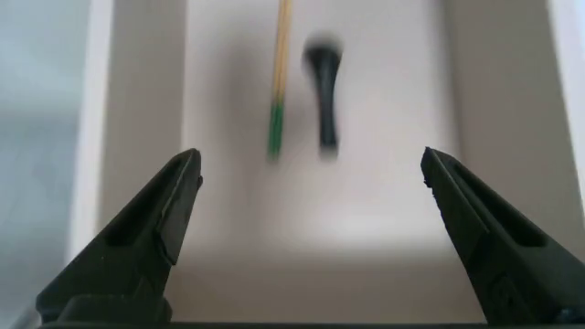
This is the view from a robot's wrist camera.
Point (89,212) has a depth from the camera of 22.1 cm.
Point (120,143) has a depth from the camera of 24.4 cm.
Point (99,164) has a depth from the camera of 22.0 cm.
The Euclidean distance from point (120,143) to point (99,164) measures 3.0 cm.
